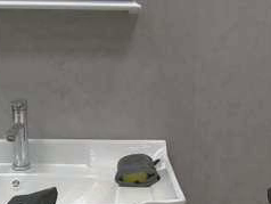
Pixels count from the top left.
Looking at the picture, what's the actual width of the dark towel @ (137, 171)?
About 98 mm
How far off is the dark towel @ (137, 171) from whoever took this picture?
About 1067 mm
